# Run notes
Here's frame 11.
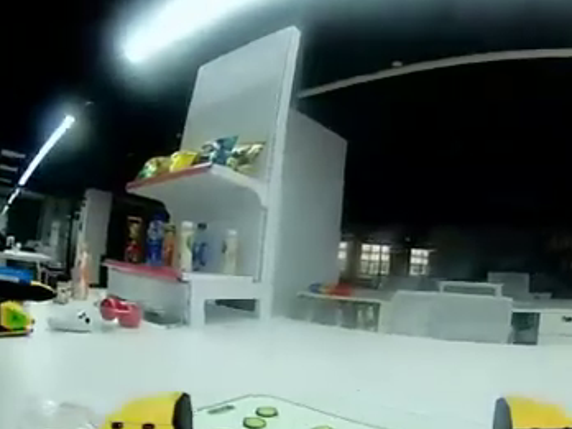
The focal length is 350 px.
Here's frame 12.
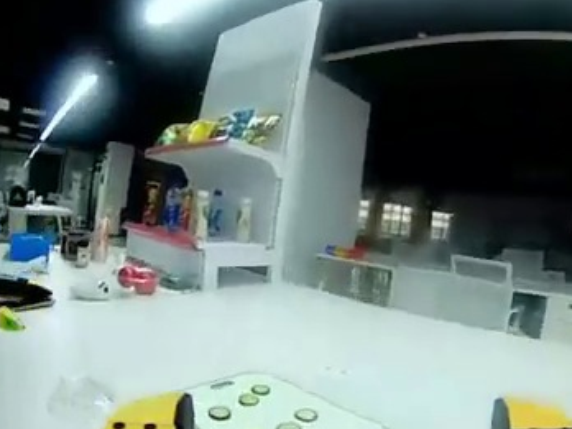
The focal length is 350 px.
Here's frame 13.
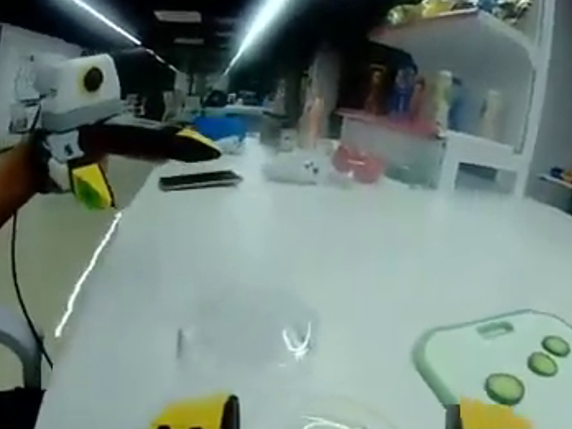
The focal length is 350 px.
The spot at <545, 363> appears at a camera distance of 0.2m.
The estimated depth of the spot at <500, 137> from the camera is 1.0m.
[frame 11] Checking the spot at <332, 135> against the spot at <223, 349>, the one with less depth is the spot at <223, 349>.
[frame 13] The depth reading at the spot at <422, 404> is 0.2m.
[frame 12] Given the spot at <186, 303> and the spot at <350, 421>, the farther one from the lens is the spot at <186, 303>.
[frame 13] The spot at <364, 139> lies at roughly 1.3m from the camera.
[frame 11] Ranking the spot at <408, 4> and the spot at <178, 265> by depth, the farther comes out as the spot at <408, 4>.
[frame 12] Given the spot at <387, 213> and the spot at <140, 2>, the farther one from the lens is the spot at <387, 213>.
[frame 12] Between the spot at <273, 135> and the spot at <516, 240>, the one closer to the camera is the spot at <273, 135>.
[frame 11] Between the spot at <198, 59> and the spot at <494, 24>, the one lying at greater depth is the spot at <198, 59>.
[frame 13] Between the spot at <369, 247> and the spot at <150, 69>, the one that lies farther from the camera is the spot at <150, 69>.
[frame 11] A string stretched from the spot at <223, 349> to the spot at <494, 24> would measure 2.8m.
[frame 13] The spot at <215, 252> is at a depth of 0.4m.
